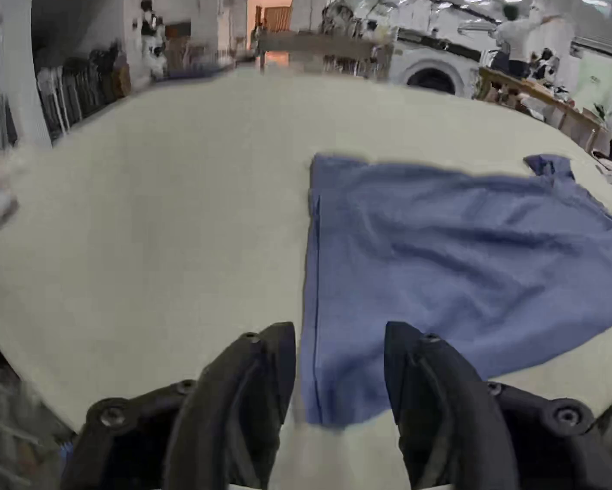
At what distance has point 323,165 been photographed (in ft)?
1.006

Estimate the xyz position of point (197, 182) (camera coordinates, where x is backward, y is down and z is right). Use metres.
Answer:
(-0.291, -0.076, -0.140)

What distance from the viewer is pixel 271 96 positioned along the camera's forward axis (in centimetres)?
55.0

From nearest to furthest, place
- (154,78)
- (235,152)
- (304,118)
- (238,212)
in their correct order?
(238,212) < (235,152) < (304,118) < (154,78)

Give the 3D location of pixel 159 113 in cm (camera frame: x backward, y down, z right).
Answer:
(-47.2, -30.1, -36.7)

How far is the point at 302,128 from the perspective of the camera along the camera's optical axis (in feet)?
1.324

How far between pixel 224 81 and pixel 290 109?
0.420 meters

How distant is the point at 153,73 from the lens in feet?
8.147

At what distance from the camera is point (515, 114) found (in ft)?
2.448

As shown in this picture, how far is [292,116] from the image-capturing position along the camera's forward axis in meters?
0.446

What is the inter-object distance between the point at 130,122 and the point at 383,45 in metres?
1.433

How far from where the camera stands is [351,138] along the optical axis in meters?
0.384

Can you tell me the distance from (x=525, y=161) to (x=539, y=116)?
4434mm

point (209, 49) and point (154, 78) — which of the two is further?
point (209, 49)

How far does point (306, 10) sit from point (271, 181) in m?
6.433

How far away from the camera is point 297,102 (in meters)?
0.517

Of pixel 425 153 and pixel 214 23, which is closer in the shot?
pixel 425 153

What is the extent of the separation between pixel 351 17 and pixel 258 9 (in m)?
5.227

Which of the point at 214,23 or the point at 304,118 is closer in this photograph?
the point at 304,118

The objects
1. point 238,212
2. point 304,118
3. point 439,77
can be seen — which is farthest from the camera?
point 439,77

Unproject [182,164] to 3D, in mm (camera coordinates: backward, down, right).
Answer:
(-317, -110, -181)

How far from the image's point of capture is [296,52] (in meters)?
1.268

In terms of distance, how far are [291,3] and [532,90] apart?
5.742m
